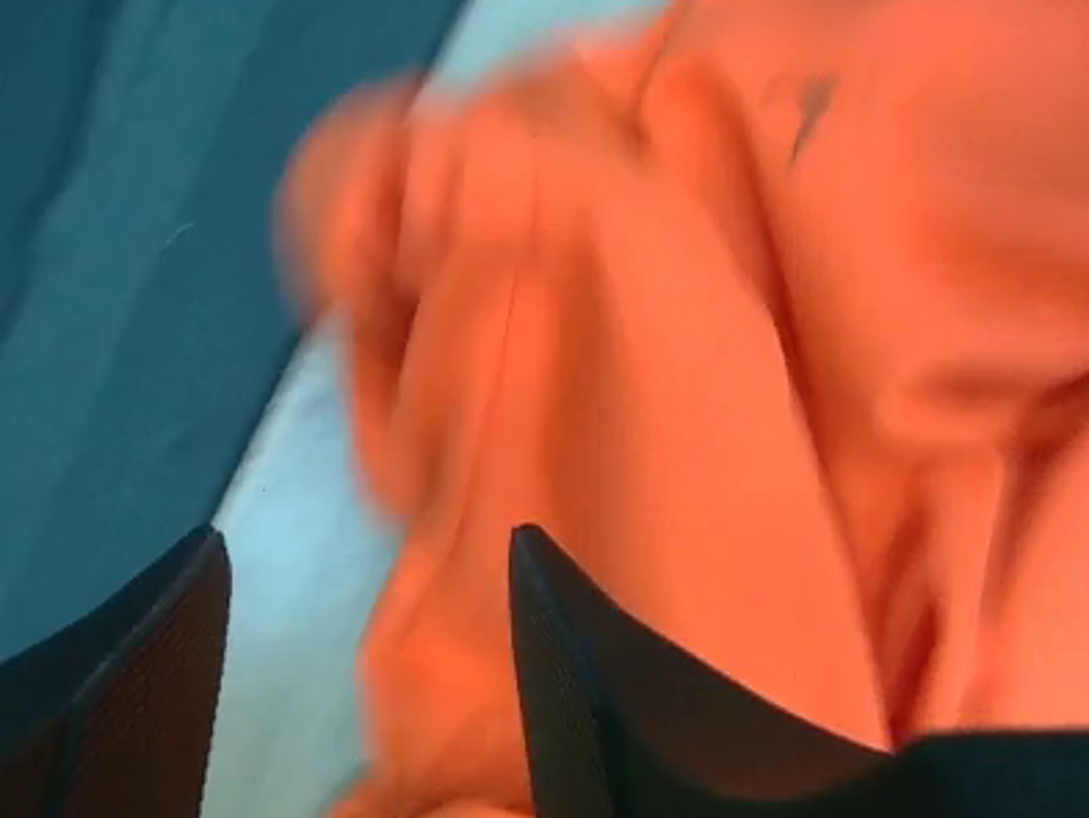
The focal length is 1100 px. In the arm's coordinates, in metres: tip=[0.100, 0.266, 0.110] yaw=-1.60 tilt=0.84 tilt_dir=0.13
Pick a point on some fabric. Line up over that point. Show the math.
Fabric: at (844, 294)
Spot straight below the gripper: (438, 489)
Error right in the picture: about 0.077 m
Error up in the picture: about 0.037 m
Picture right, in the arm's axes = (cos(yaw), sin(yaw)) = (cos(-1.60), sin(-1.60)) = (-0.029, -1.000)
Picture up, in the arm's axes = (-sin(yaw), cos(yaw)) = (1.000, -0.029)
Move = error right * picture right + error up * picture up = 0.077 * (-0.029, -1.000) + 0.037 * (1.000, -0.029) = (0.035, -0.078) m
Target = tip + move = (0.100, 0.266) + (0.035, -0.078) = (0.135, 0.188) m
Length of the move = sqrt(0.035^2 + (-0.078)^2) = 0.085 m
Already lined up (within 0.02 m)? 0.085 >= 0.02, so no
